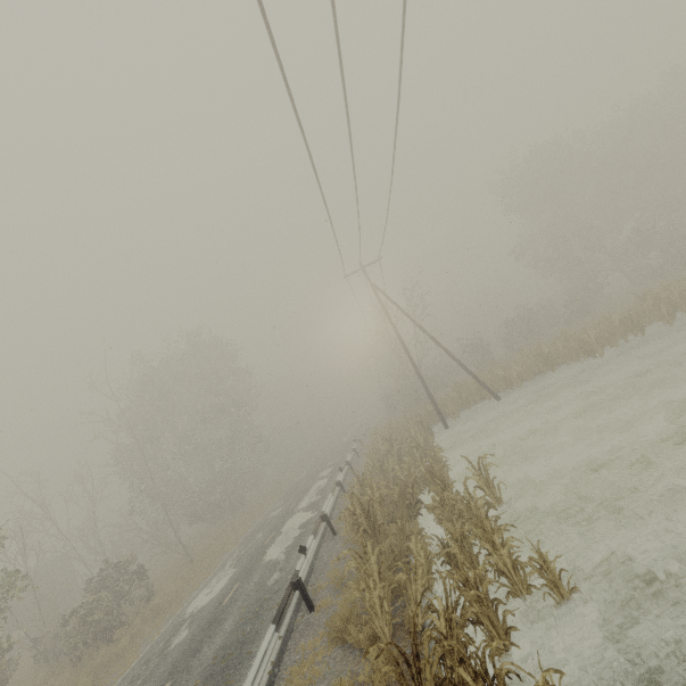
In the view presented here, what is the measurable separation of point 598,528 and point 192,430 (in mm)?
32367

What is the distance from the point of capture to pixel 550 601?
7.11 m

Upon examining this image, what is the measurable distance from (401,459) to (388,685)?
13.3 m

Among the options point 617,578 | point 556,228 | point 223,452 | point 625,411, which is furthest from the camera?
point 556,228

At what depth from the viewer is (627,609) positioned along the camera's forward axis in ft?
20.1

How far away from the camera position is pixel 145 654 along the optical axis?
532 inches

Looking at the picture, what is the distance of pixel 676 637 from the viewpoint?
5.33m

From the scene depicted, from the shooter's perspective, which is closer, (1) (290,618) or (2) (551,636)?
(2) (551,636)

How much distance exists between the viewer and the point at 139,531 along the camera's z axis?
2474 centimetres

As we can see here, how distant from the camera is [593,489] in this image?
9757 millimetres

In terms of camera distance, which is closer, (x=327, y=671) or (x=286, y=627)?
(x=327, y=671)

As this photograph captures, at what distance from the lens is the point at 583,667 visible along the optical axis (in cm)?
562

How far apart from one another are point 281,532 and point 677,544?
16.6 meters

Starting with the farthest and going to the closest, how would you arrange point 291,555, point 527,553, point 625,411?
point 291,555 > point 625,411 > point 527,553

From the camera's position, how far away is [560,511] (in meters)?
9.63

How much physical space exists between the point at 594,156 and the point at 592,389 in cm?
2979

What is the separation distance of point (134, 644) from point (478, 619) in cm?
1655

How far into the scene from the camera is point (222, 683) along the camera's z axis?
8.82m

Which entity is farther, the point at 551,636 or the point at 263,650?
the point at 263,650

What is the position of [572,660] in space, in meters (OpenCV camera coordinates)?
(3.53, 4.90, 5.80)

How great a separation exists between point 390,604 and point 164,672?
7.73 metres

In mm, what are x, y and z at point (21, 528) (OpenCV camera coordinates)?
(-16729, 9623, 18784)

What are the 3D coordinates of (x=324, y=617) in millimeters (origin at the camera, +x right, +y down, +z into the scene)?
(-495, 7145, 9644)
